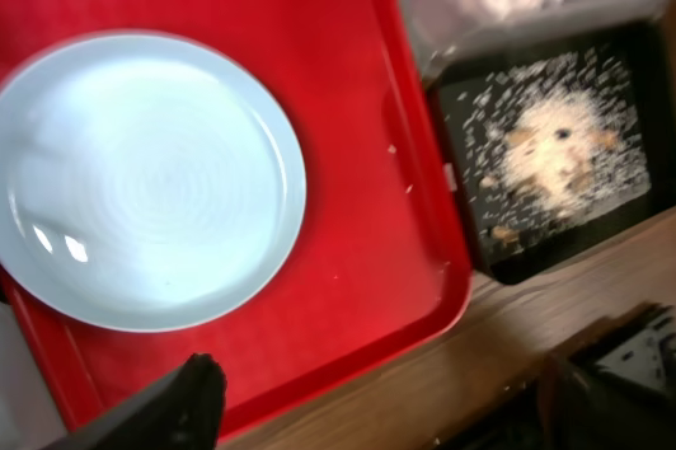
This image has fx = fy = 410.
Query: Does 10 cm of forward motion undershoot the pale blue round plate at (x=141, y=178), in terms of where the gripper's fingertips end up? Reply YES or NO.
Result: YES
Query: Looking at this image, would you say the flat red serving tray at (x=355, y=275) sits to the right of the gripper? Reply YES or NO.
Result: NO
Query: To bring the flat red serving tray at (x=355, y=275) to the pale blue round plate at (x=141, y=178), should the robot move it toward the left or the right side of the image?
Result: left
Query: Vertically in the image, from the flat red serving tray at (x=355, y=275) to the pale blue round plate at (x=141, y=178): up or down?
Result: up
